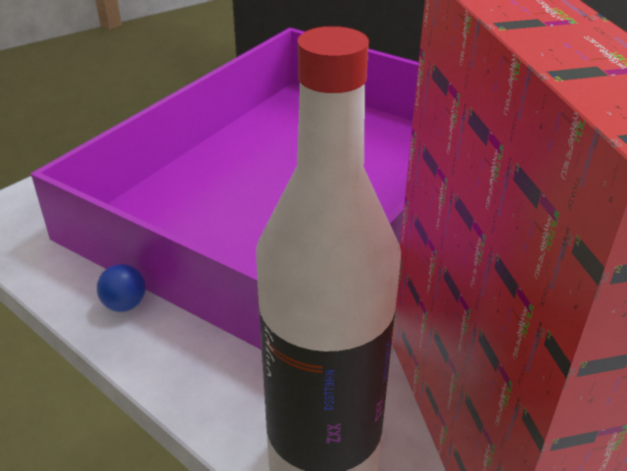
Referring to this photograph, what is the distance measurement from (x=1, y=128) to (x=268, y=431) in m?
2.080

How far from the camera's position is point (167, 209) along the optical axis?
0.706m

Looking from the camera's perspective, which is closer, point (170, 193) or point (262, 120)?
point (170, 193)

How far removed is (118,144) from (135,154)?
29mm

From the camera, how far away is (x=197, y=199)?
28.31 inches

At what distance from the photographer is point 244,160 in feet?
2.552

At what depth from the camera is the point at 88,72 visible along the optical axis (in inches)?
100.27

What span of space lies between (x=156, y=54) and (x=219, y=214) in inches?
84.15

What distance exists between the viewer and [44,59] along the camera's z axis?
8.627 feet

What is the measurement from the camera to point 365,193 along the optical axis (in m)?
0.336

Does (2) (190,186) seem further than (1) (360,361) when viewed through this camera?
Yes

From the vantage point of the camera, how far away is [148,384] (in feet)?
1.757

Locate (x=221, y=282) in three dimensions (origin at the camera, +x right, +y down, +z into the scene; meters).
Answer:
(-0.071, 0.036, 0.544)

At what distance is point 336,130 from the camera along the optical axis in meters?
0.308

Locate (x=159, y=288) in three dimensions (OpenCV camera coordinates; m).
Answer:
(-0.132, 0.046, 0.604)

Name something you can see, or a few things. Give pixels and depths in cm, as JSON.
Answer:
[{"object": "bottle", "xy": [327, 276], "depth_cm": 33.7}]

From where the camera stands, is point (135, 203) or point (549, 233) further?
point (135, 203)

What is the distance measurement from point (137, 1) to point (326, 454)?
282.4 centimetres
